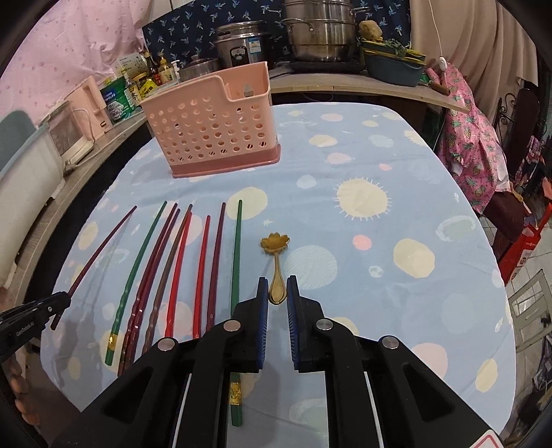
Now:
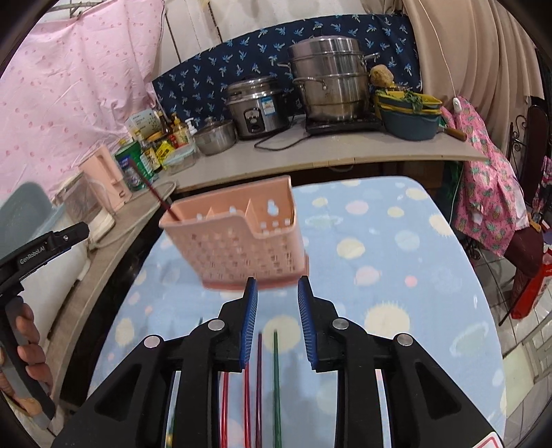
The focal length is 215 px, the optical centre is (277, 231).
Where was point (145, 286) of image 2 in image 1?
[115, 191]
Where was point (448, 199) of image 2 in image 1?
hidden
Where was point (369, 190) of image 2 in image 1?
[345, 108]
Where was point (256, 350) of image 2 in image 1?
[218, 220]
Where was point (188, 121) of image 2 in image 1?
[174, 62]
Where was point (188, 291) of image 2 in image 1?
[157, 183]
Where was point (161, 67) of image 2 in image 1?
[152, 15]
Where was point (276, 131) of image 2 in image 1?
hidden
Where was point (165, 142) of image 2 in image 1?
[149, 80]
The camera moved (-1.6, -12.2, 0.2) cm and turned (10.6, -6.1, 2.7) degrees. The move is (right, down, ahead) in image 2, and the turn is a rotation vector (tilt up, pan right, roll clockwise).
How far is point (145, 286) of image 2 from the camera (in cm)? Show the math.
In image 1: (115, 191)
Lens distortion: too large to triangulate
Depth: about 39.5 cm
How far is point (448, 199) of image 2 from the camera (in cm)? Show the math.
In image 1: hidden, so can't triangulate
Depth: about 66.2 cm
